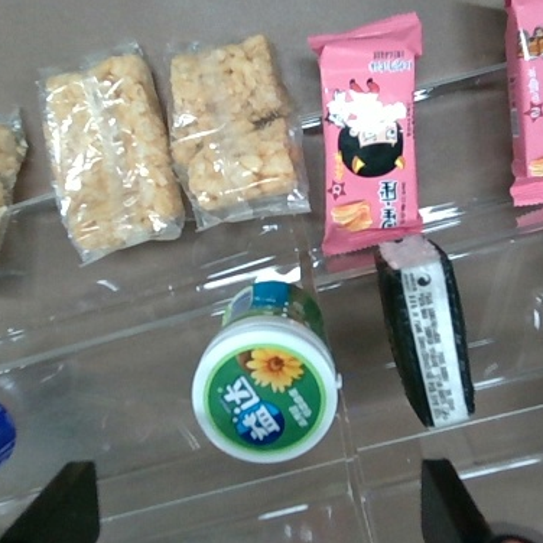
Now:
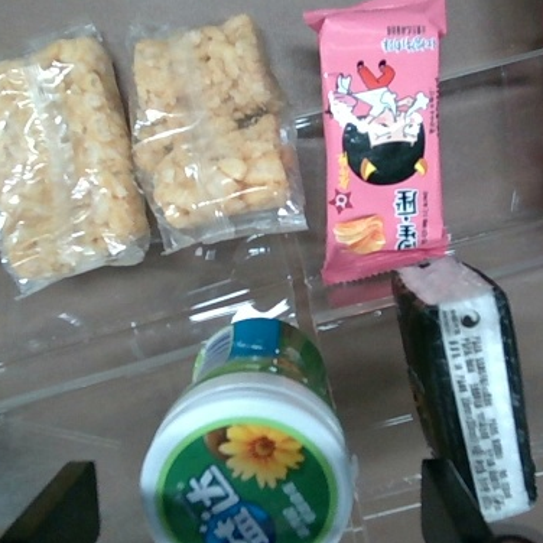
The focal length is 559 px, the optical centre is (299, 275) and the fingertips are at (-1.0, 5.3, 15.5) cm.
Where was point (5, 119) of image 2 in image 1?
[67, 121]
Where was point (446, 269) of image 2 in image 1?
[414, 243]
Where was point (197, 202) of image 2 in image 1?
[223, 190]
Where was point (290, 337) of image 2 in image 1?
[296, 294]
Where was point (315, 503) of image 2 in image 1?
[311, 403]
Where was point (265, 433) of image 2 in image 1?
[277, 354]
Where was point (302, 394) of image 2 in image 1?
[304, 331]
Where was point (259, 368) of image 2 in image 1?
[273, 313]
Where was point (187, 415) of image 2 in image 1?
[223, 343]
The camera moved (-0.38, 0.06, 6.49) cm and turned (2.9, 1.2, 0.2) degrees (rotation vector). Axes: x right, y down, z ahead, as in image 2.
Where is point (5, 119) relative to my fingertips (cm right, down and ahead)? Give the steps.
Same point in image 1: (67, 121)
Lens distortion: small
With the camera's turn undone = (67, 121) rotated by (-2.9, -1.2, -0.2) degrees = (56, 151)
Disparity in x = 56 - 5 = 51 px
Pixels from centre = 56 - 299 = -243 px
Depth = (focal length × move right - pixels from centre × move ahead) / disparity = (559 × (-0.38) - (-243) × 6.49) / 51 = (-212.42 - (-1577.07)) / 51 = 1364.65 / 51 = 26.8 cm
Right of the camera ≈ -14.2 cm
Down from the camera ≈ -7.6 cm
Offset = (right, down, depth) - fingertips = (-14.2, -7.6, 26.8) - (-1.0, 5.3, 15.5) = (-13.2, -12.9, 11.3) cm
Between the fingers? no
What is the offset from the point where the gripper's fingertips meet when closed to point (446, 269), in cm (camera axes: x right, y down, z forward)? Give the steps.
Same point in image 1: (414, 243)
Lens distortion: small
With the camera's turn undone = (414, 243) rotated by (-2.9, -1.2, -0.2) degrees = (402, 271)
Disparity in x = 402 - 446 = -44 px
Pixels from centre = 402 - 299 = 103 px
Depth = (focal length × move right - pixels from centre × move ahead) / disparity = (559 × (-0.38) - 103 × 6.49) / (-44) = (-212.42 - 668.47) / (-44) = -880.89 / (-44) = 20.0 cm
Right of the camera = (x - centre x) × depth / focal length = (446 - 299) × 20.0 / 559 = 5.3 cm
Down from the camera = (y - centre y) × depth / focal length = (269 - 275) × 20.0 / 559 = -0.2 cm
Offset = (right, down, depth) - fingertips = (5.3, -0.2, 20.0) - (-1.0, 5.3, 15.5) = (6.3, -5.5, 4.5) cm
Between the fingers? no
